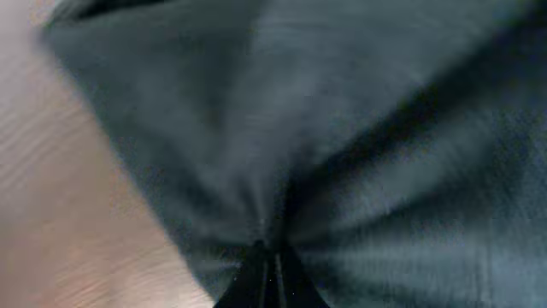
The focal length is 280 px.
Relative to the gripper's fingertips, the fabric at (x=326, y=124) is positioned 0.02m right, 0.04m up and 0.03m forward.
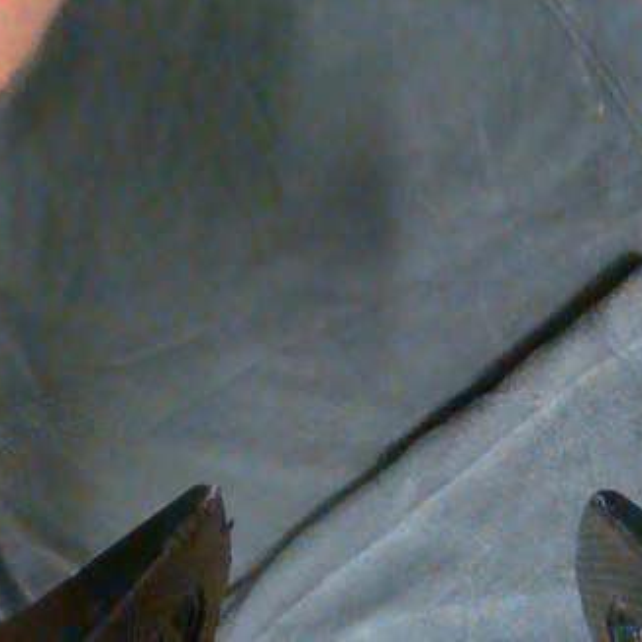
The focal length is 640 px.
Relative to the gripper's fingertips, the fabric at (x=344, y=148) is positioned 0.02m left, 0.02m up and 0.18m forward.
